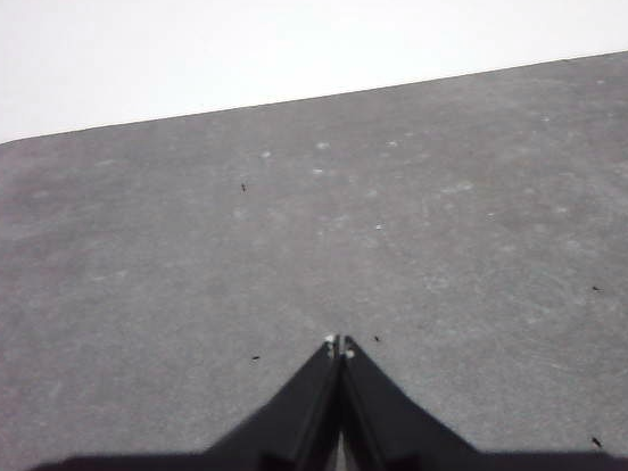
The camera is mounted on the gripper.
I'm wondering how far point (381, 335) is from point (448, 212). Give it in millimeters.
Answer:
162
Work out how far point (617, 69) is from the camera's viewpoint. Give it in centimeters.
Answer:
73.0
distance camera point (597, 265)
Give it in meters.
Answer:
0.344
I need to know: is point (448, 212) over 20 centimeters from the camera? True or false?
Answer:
True
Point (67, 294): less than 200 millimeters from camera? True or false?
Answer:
False
